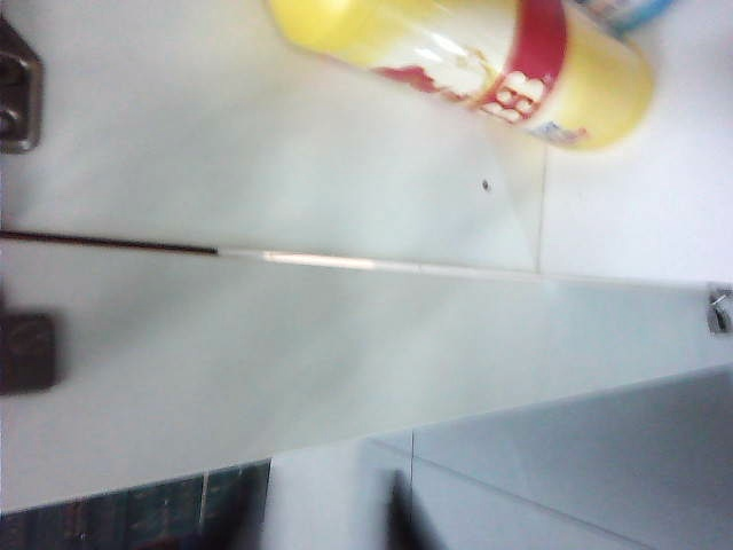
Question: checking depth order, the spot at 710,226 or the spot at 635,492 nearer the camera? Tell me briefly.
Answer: Pretty sure it's the spot at 710,226.

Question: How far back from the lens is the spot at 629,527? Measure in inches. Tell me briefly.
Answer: The camera is 24.2 inches from the spot at 629,527.

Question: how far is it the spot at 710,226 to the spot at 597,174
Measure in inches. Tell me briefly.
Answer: The distance is about 2.5 inches.

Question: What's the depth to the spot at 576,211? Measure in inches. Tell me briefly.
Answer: 11.9 inches.

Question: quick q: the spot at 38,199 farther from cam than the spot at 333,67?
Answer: No

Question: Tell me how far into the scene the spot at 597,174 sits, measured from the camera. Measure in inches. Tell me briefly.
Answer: Estimated at 11.6 inches.

